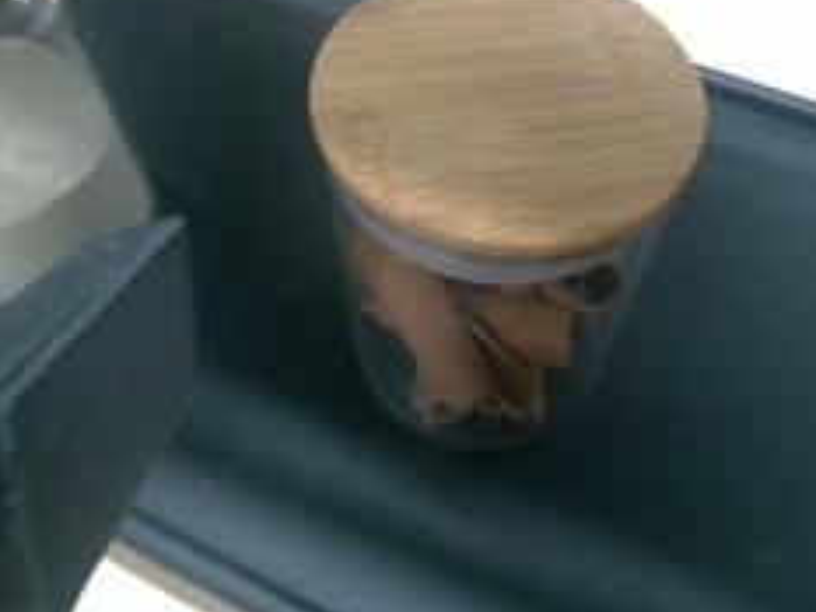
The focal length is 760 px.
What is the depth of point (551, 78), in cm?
13.2
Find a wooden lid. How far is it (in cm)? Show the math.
Position in the image: (506, 99)
Edges: (313, 110), (705, 110)
Apparent size = 705 - 313 = 392 px
Real size: about 6.6 cm
Distance from the camera = focal length * real size / apparent size = 760 * 6.6 / 392 = 12.8 cm
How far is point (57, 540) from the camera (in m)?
0.07
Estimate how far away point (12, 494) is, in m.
0.06
